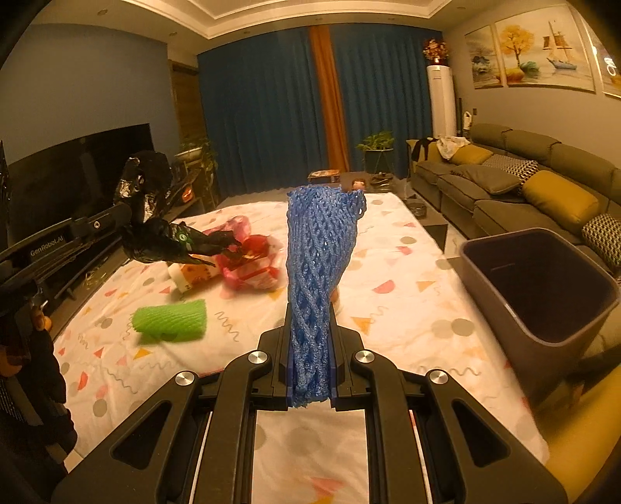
Measure how far the grey sofa at column 501, row 216 and the red-and-pink wrapper at column 252, row 268 are from each other. Round it.
Roughly 1.4m.
Which object, the red-and-pink wrapper at column 252, row 268 or the grey sofa at column 501, row 216, has more distance to the camera?
The grey sofa.
Which is the far one, the spot at column 288, row 346 or the spot at column 344, row 119?
The spot at column 344, row 119.
Looking at this photo, what's the depth of the spot at column 197, row 132? Round it.
Roughly 2.8m.
Determine whether the spot at column 196, row 209 is positioned farther from the camera than the spot at column 271, row 88. Return a boolean.
False
What's the camera's distance to the spot at column 392, row 265? Round it.
Roughly 0.4m.
